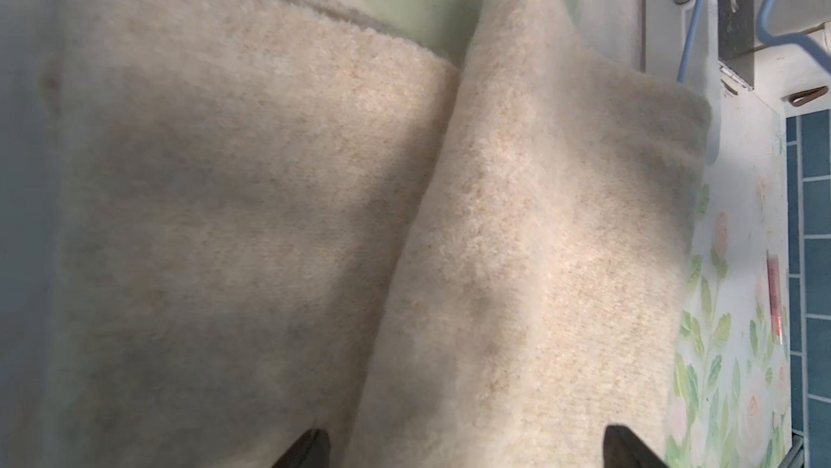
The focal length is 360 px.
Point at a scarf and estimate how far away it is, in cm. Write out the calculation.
Location: (521, 244)
Edge pixels: (61, 214), (687, 250)
Size in pixels = √((687 - 61)² + (250 - 214)²) = 627 px
Real size ≈ 23.3 cm
Distance = focal length · real size / size in pixels = 360 · 23.3 / 627 = 13.4 cm
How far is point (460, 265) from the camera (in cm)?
11.7
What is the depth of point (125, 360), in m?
0.089
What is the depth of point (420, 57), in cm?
14.2
